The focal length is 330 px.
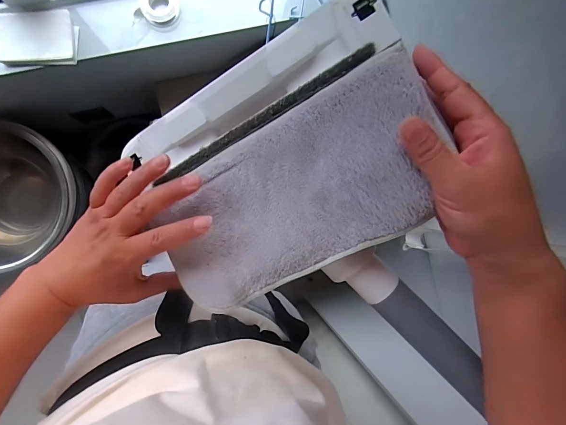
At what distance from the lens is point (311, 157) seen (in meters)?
0.248

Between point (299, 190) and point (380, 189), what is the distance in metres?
0.058

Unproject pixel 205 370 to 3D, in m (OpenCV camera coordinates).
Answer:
(-0.062, 0.124, 0.252)

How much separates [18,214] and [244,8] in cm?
76.7

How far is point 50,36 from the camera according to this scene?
56.7 cm

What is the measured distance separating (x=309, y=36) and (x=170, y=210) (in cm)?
17.9

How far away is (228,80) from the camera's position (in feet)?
0.870

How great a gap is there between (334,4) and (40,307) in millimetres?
328

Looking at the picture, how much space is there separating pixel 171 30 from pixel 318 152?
1.780 feet

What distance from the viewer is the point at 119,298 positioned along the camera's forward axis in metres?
0.274

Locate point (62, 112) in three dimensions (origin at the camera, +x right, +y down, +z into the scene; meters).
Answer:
(-0.572, -0.259, 0.799)

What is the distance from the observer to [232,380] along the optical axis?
258mm

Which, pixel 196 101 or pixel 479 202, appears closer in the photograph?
pixel 479 202

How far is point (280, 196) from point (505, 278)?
0.159 meters

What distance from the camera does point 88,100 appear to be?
2.677 ft

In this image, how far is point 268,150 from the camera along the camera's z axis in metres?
0.252

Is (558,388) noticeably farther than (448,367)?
No

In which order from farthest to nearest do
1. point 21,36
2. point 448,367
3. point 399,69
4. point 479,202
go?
point 21,36
point 448,367
point 399,69
point 479,202

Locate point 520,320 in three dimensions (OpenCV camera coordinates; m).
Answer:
(0.152, 0.069, 0.224)

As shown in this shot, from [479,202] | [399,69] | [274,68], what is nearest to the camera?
[479,202]

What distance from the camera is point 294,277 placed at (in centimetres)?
26.1

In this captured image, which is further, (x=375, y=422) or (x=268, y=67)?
(x=375, y=422)

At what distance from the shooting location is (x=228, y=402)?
0.789 ft
